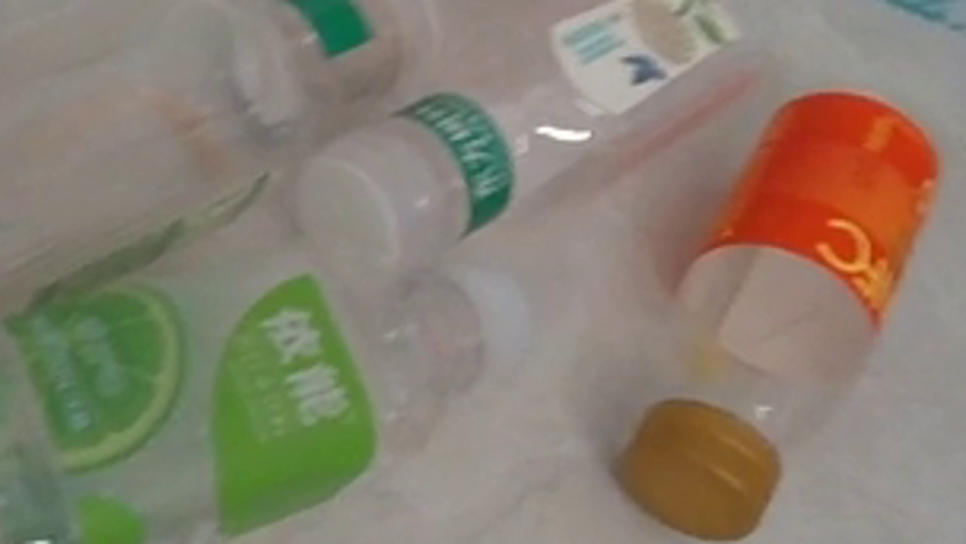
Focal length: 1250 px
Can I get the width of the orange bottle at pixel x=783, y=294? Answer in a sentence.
That'd be about 56 mm.
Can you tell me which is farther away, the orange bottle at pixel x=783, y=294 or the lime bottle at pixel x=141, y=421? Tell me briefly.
The orange bottle, I'd say.
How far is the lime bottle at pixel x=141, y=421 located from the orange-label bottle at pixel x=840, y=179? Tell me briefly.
Approximately 237 mm.
